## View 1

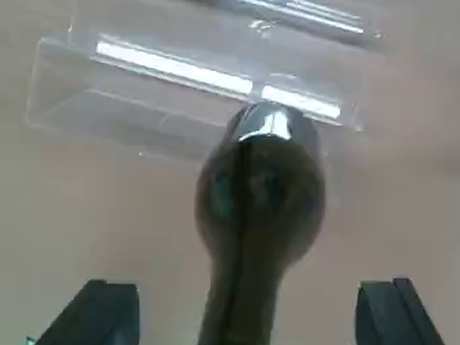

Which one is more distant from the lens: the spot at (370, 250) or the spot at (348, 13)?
spot at (370, 250)
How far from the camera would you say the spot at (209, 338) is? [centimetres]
20.8
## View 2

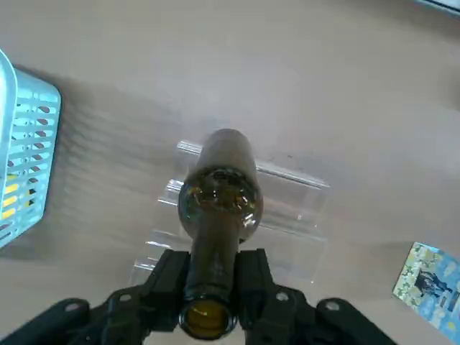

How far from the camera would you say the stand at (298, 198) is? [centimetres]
53.6
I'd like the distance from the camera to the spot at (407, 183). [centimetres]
54.4
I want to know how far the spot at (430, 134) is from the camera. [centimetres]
53.0
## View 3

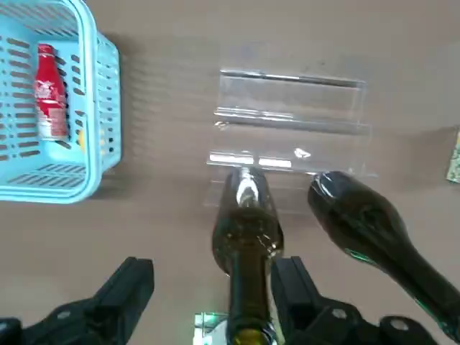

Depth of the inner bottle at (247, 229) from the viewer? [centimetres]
24.7
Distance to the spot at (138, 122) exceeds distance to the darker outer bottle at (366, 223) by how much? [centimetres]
29.1
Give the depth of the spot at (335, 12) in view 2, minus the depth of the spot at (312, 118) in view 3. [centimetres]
-10.2
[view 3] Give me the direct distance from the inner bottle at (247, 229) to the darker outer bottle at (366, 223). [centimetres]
14.6
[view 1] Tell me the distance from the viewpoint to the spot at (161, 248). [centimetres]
67.2
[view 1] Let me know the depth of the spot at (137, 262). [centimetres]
68.2
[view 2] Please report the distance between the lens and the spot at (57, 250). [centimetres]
52.5
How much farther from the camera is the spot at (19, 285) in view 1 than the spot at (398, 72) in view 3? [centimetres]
15.0
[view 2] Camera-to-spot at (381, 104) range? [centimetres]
51.4
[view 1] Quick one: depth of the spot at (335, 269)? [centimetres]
65.4
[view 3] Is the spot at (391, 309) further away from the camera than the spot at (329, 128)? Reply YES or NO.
YES.
